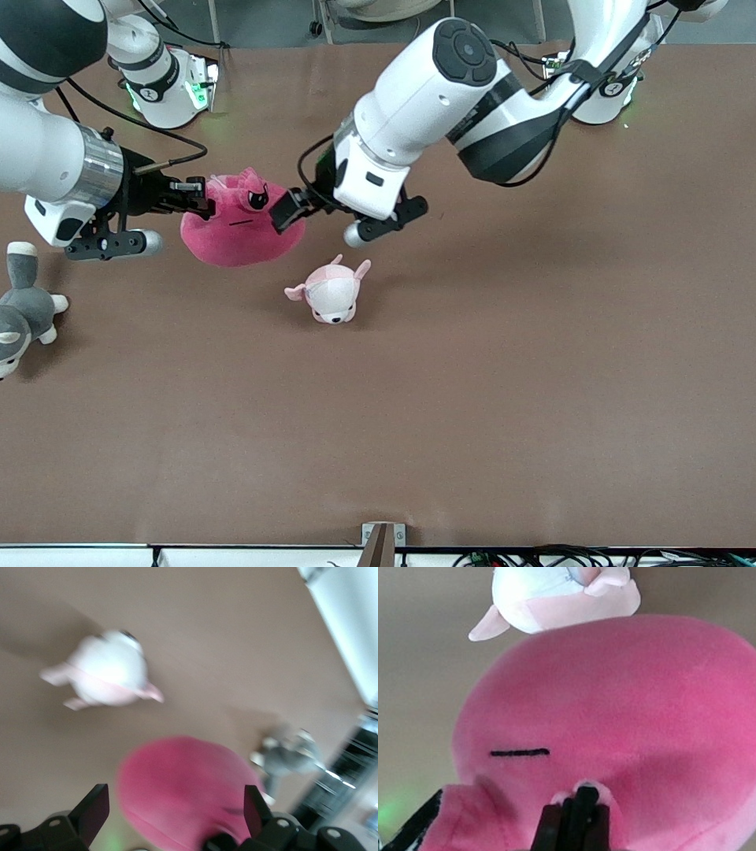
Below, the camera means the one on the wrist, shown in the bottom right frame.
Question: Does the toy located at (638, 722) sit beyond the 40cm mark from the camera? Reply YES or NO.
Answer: NO

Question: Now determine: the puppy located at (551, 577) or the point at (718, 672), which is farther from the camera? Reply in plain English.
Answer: As for the puppy located at (551, 577) and the point at (718, 672), the farther away is the puppy located at (551, 577).

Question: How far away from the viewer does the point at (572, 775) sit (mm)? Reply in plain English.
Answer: The z-distance from the camera to the point at (572, 775) is 181mm.

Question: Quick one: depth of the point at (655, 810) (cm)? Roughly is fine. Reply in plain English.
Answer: The point at (655, 810) appears at a camera distance of 17cm.

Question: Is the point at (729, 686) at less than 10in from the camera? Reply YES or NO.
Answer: YES

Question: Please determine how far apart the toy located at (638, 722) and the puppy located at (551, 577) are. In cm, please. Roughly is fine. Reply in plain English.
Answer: The estimated distance from the puppy located at (551, 577) to the toy located at (638, 722) is 24cm.

